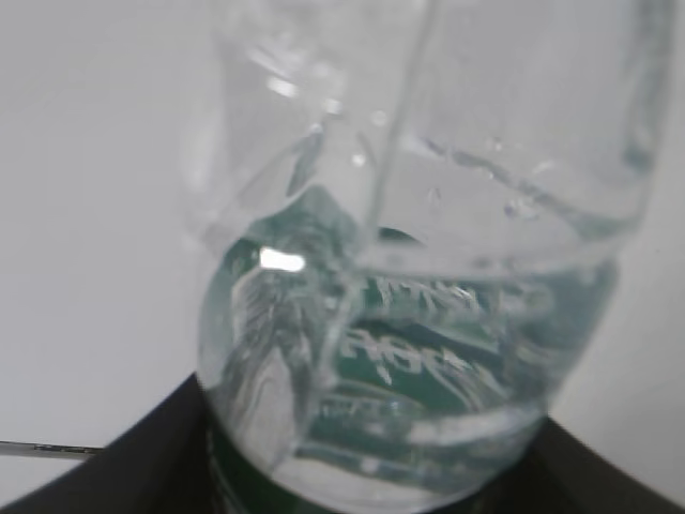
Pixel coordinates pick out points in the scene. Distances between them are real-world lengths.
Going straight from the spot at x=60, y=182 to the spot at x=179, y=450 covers 22.5 cm.
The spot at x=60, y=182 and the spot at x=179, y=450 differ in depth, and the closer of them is the spot at x=179, y=450.
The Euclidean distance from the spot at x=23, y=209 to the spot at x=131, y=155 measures 6.0 cm.
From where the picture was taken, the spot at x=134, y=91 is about 25.9 cm away.
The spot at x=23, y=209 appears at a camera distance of 26.4 cm.
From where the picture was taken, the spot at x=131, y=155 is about 26.3 cm away.
